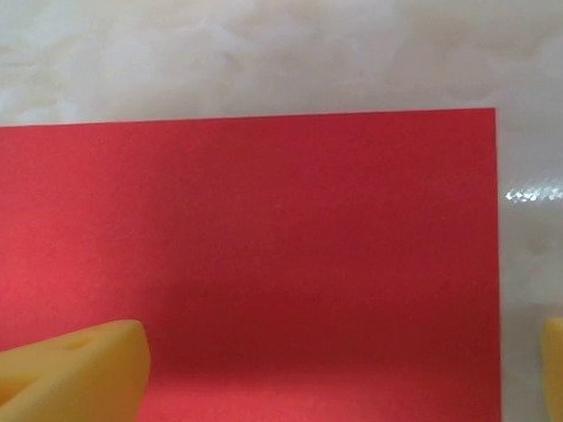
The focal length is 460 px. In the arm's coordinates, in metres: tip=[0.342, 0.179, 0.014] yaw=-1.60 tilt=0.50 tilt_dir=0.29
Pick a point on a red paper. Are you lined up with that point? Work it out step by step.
Red paper: pixel (304, 260)
Spot straight below the gripper: (345, 335)
Error right in the picture ≈ -0.008 m
Error up in the picture ≈ 0.016 m
Picture right, in the arm's axes = (cos(yaw), sin(yaw)) = (cos(-1.60), sin(-1.60)) = (-0.029, -1.000)
Picture up, in the arm's axes = (-sin(yaw), cos(yaw)) = (1.000, -0.029)
Move = error right * picture right + error up * picture up = -0.008 * (-0.029, -1.000) + 0.016 * (1.000, -0.029) = (0.016, 0.008) m
New position = tip + move = (0.342, 0.179) + (0.016, 0.008) = (0.358, 0.187) m
Distance to move = sqrt(0.016^2 + 0.008^2) = 0.018 m
Lined up (within 0.02 m)? 0.018 < 0.02, so yes
